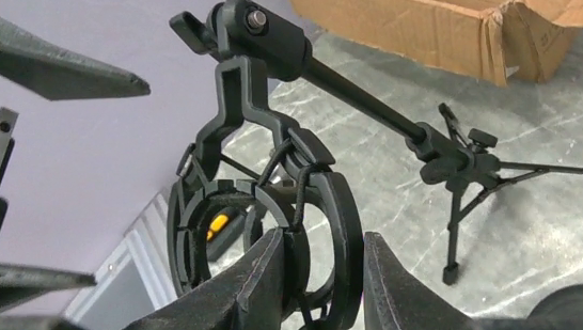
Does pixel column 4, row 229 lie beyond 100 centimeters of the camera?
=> No
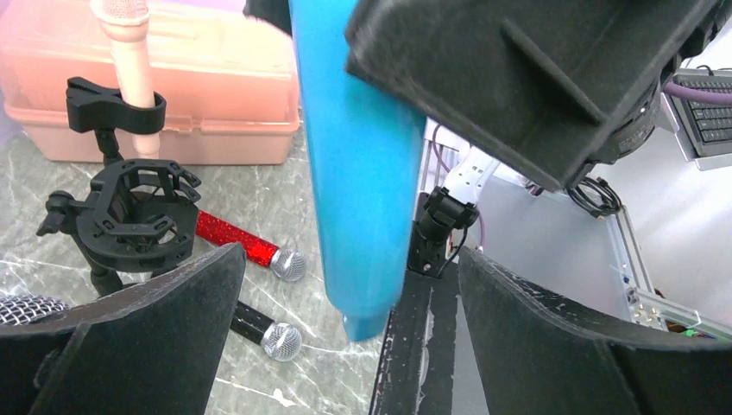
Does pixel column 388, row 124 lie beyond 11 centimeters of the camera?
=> No
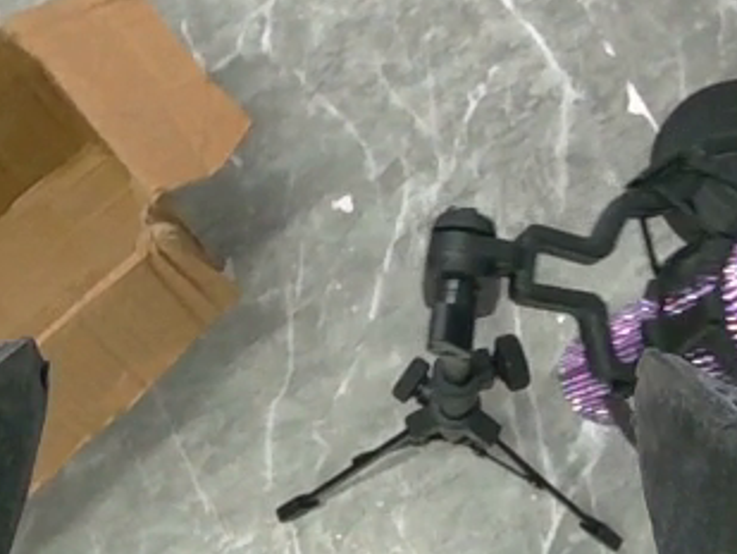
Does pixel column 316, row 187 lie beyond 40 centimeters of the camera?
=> Yes
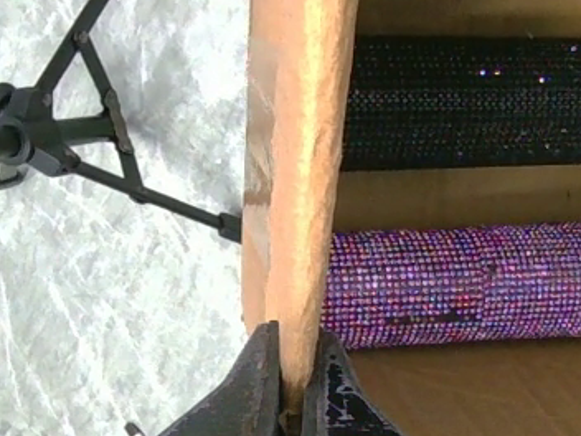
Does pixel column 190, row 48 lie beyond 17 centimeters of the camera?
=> Yes
